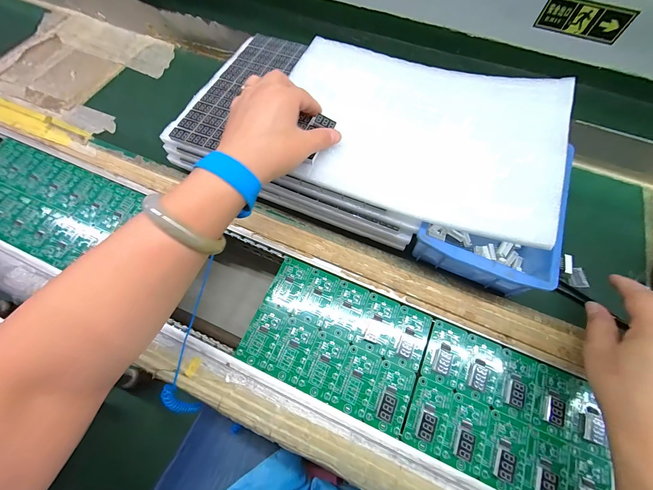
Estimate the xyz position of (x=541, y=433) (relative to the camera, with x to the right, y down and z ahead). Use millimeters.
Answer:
(208, 183, 277)

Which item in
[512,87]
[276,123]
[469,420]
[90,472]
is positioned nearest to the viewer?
[276,123]

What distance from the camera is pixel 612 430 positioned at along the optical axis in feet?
0.72

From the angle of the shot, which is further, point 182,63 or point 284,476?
point 182,63

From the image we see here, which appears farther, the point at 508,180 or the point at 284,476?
the point at 284,476

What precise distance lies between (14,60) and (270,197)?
1.886 ft

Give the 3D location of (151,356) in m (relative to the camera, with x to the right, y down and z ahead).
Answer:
(-0.183, 0.117, 0.300)

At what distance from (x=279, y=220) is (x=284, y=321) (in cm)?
12.2

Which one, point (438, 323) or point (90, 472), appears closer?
point (438, 323)

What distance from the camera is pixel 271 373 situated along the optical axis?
29.9 centimetres

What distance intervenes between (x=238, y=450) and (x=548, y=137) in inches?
21.88

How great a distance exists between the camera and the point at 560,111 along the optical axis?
0.977 feet

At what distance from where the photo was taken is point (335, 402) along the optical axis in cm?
28.8

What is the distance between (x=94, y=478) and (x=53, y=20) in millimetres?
1096

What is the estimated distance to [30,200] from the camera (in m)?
0.39

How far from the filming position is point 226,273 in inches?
17.72

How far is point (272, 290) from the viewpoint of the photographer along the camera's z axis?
13.11 inches

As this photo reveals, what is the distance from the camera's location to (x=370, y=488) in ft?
0.82

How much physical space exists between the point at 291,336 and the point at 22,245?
365 mm

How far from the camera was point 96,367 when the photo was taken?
207 millimetres

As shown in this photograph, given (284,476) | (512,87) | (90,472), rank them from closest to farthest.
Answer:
1. (512,87)
2. (284,476)
3. (90,472)

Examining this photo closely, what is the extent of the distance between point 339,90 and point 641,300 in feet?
1.19

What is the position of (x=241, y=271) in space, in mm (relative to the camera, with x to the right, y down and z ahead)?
(-136, 43, 460)
